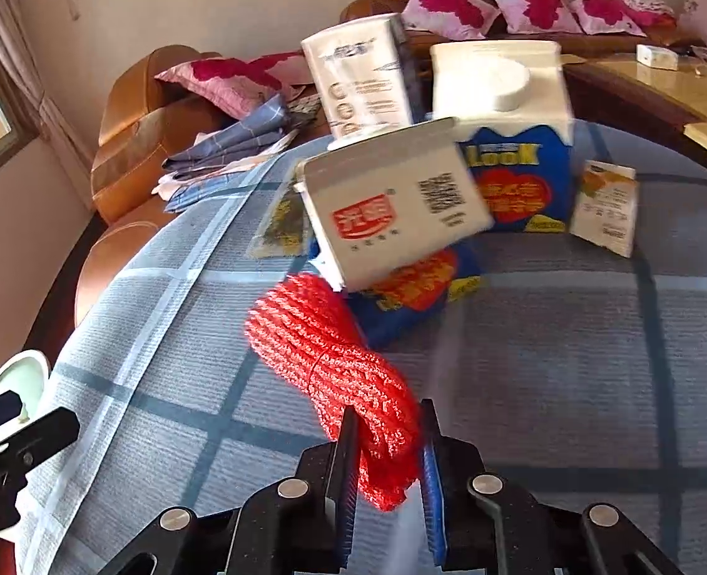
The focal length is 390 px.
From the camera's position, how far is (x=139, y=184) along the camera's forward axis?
1074 millimetres

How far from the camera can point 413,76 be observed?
20.5 cm

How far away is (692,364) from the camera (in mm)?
123

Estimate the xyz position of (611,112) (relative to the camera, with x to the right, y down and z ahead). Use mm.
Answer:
(715, -518, 837)

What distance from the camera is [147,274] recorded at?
0.296 m

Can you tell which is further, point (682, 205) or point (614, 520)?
point (682, 205)

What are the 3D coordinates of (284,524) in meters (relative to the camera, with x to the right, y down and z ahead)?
(-0.014, 0.045, 0.063)

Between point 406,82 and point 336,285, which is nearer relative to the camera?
point 336,285

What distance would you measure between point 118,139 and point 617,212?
4.709 feet

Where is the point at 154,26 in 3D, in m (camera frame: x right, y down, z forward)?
(-1.302, -1.693, 1.822)

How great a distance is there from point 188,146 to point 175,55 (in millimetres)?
699

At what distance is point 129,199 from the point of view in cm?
109.1

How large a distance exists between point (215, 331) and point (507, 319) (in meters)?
0.171

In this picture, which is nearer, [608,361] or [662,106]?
[608,361]

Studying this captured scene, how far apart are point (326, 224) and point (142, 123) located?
1.294 metres

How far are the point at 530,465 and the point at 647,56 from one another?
1461 mm

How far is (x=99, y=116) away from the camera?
207.2cm

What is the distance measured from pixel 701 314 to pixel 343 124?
234 mm

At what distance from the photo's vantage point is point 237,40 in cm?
204.0

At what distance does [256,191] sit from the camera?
0.332m

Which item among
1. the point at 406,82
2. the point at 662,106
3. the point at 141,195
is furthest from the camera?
the point at 141,195

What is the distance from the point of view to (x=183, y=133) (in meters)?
1.135

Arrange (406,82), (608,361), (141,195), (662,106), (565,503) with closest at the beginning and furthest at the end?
1. (565,503)
2. (608,361)
3. (406,82)
4. (662,106)
5. (141,195)
